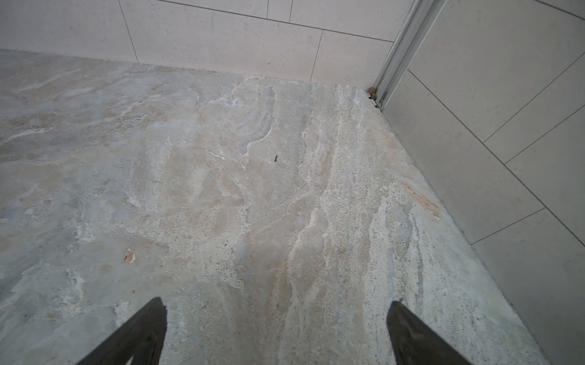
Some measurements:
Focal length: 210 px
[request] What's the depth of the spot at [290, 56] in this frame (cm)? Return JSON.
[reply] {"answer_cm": 36.7}
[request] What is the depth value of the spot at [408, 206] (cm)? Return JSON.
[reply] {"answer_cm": 24.0}
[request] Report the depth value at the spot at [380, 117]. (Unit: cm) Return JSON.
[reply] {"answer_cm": 34.9}
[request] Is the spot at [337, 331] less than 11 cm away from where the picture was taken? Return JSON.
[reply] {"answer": false}
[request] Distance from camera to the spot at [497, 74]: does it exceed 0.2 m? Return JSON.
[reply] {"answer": true}
